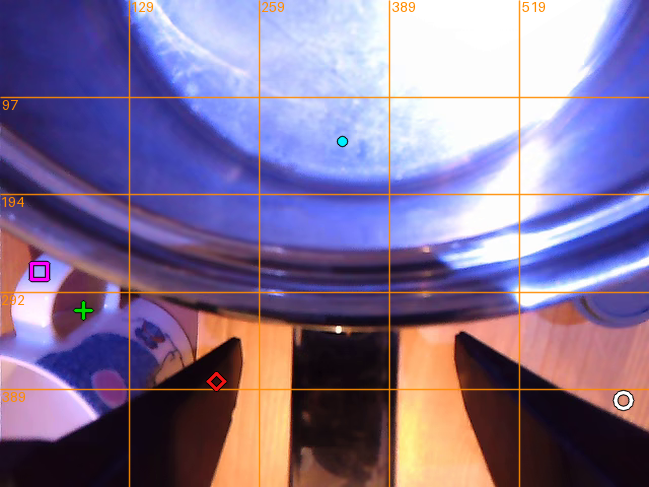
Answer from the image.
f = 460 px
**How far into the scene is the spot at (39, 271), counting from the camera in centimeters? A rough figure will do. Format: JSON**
{"estimate_cm": 17}

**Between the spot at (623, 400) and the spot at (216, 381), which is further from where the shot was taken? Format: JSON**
{"estimate": "spot at (623, 400)"}

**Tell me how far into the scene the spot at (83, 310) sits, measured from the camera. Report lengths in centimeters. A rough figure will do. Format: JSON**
{"estimate_cm": 19}

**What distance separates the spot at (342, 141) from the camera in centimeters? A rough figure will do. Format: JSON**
{"estimate_cm": 20}

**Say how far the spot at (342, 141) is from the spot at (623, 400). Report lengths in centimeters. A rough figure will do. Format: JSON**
{"estimate_cm": 18}

